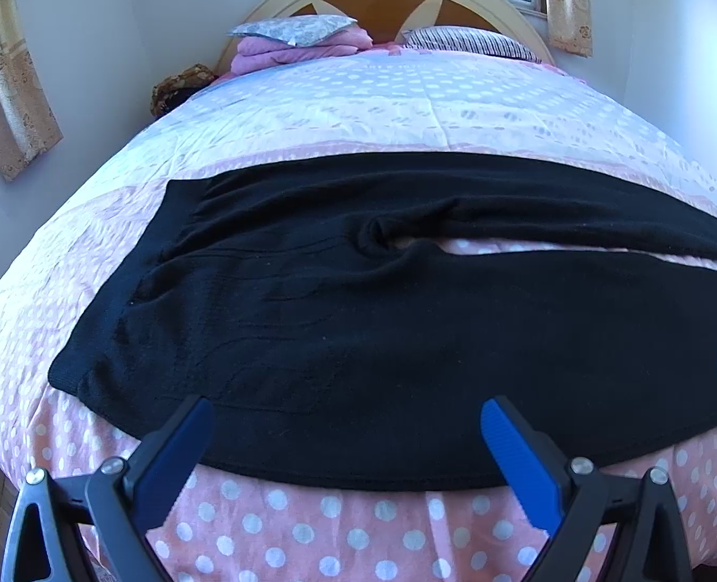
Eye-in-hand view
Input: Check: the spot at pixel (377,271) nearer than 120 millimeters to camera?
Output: no
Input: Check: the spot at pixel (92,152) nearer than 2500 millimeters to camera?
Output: yes
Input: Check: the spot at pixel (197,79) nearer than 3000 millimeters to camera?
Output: yes
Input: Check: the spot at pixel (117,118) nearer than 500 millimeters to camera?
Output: no
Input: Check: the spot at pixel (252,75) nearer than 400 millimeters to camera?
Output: no
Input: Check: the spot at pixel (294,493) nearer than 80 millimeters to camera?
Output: no
